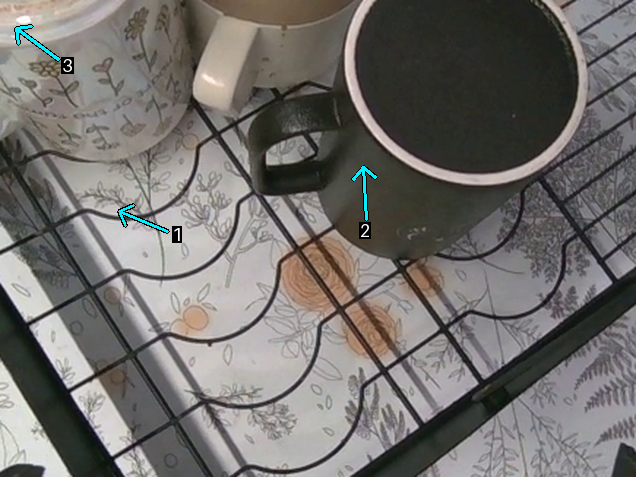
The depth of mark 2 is 221 millimetres.
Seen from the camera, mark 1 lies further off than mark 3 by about 127 millimetres.
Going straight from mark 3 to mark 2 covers 117 millimetres.
